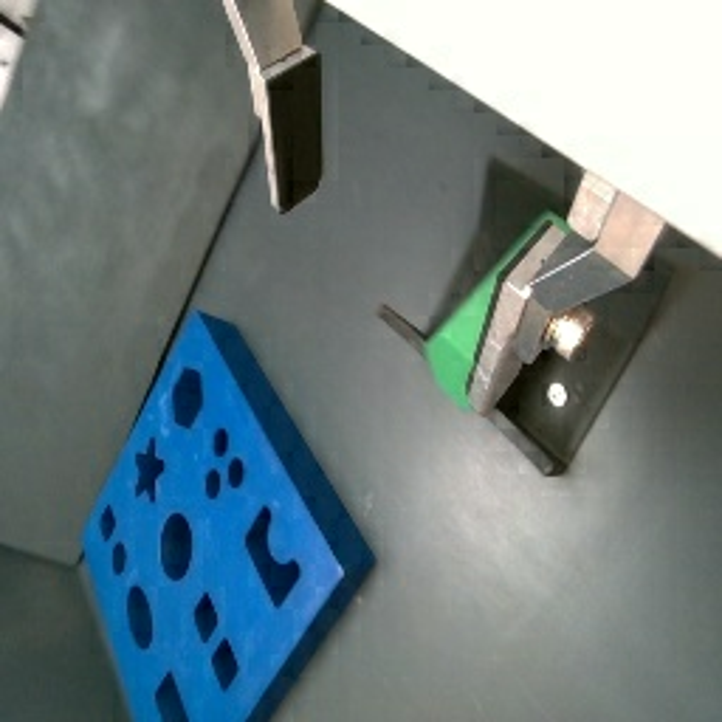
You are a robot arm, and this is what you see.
I'm wondering how far point (322, 306) is from point (590, 207). Give it in millimeters.

308 mm

Distance between point (396, 430) and point (681, 655) please
Give it in millimeters.

196 mm

Point (167, 337) nearer to the lens than point (232, 669)? True or false?

false

Point (590, 207) or point (105, 181), farther from camera?

point (105, 181)

